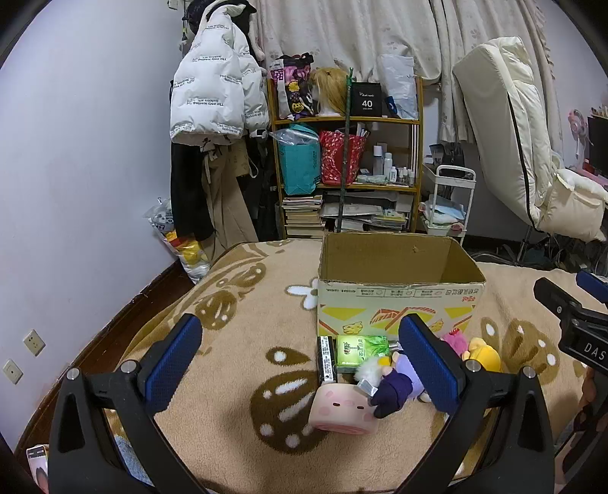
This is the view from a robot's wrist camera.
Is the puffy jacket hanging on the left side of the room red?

No, it's white.

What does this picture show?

It shows a bedroom where an open cardboard box and a pile of small items and plush toys sit on a tan blanket, with black and blue gripper fingers in the foreground.

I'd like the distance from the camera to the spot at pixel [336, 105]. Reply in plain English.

Its depth is about 923 millimetres.

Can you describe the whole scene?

An open cardboard box rests on a tan blanket with brown and white patterns, with soft toys and small packages heaped in front of it. Behind the bed are hanging clothes with a white puffy jacket, a shelf filled with bags, bottles and papers, a small white cart and a cream-colored chair. Pale curtains hang along the back wall, and black gripper parts with blue pads reach in from the bottom and right.

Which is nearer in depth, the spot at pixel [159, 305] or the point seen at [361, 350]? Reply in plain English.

The point seen at [361, 350] is in front.

